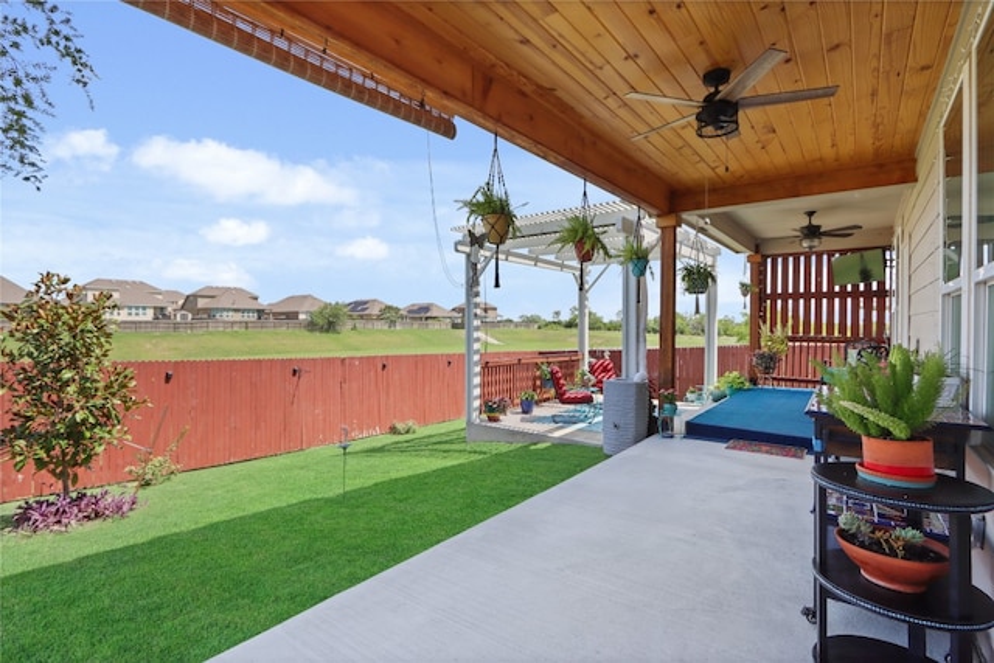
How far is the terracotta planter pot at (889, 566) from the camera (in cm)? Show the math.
Edges: (843, 553), (948, 563)
Real size ~ 31.2 cm
Size in pixels = sqrt((948 - 843)**2 + (563 - 553)**2) = 105 px
Focal length ~ 470 px
Depth = focal length * real size / size in pixels = 470 * 31.2 / 105 = 139.7 cm
